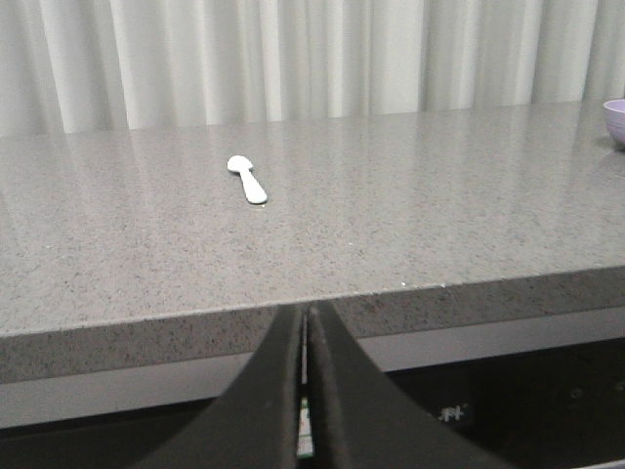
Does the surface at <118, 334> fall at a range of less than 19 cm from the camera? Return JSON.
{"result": false}
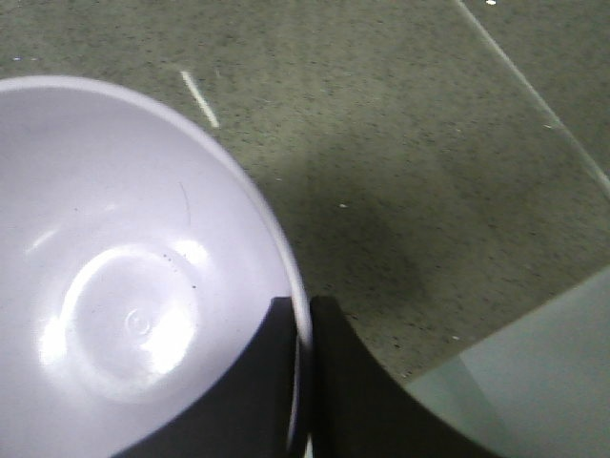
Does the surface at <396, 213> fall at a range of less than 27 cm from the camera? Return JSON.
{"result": false}
